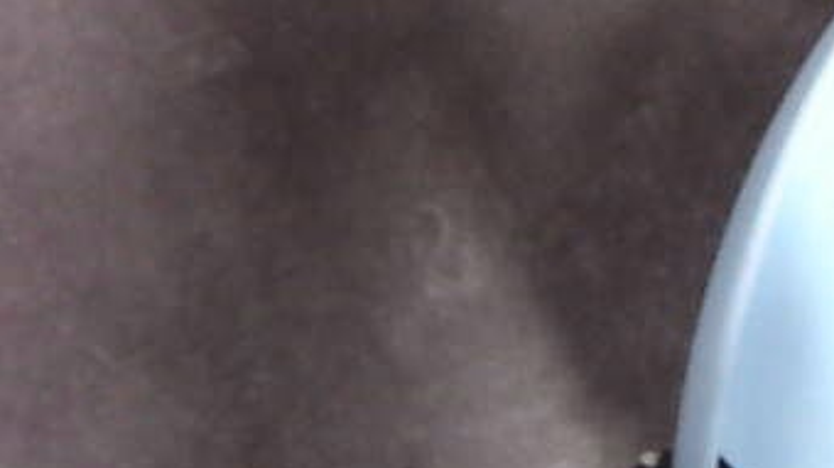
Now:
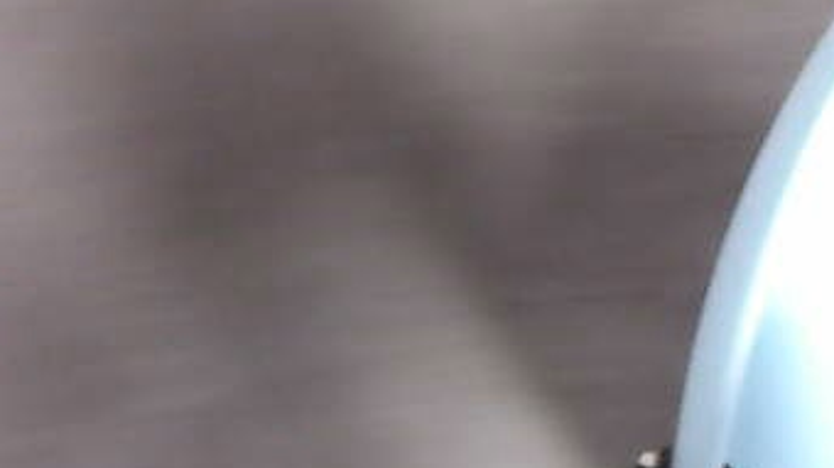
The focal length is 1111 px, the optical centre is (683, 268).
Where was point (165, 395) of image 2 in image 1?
[445, 281]
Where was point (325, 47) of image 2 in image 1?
out of view
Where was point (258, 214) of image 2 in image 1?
[551, 125]
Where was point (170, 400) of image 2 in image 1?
[449, 287]
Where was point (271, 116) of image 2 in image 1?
[574, 33]
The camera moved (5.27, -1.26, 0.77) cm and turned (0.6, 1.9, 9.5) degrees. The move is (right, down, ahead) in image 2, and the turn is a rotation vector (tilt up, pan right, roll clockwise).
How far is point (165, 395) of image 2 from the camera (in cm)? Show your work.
Match in image 1: (445, 281)
Lens distortion: small
Without the rotation = (445, 281) rotated by (-0.6, -1.9, -9.5) degrees = (413, 335)
Parallax in x = 413 - 165 = 248 px
Pixels from centre = 413 - 683 = -270 px
Depth = (focal length * move right - pixels from centre * move ahead) / parallax = (1111 * 5.27 - (-270) * 0.77) / 248 = (5854.97 - (-207.9)) / 248 = 6062.87 / 248 = 24.4 cm
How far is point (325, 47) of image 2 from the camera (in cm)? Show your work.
Match in image 1: out of view, so can't triangulate
Estimated depth ≈ 26.8 cm
